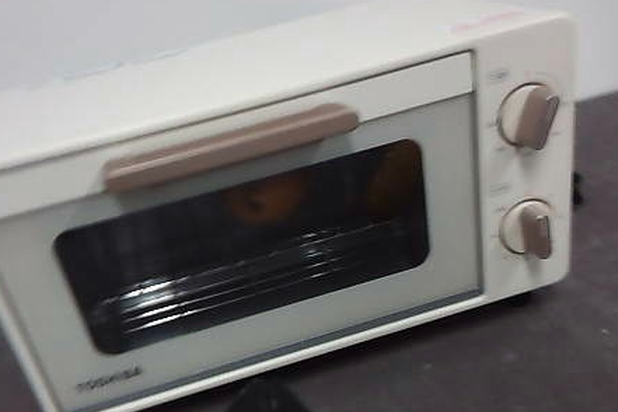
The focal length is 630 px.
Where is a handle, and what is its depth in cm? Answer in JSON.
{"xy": [173, 163], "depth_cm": 32.3}
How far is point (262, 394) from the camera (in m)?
0.122
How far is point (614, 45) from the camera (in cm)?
81.0
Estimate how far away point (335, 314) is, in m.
0.426
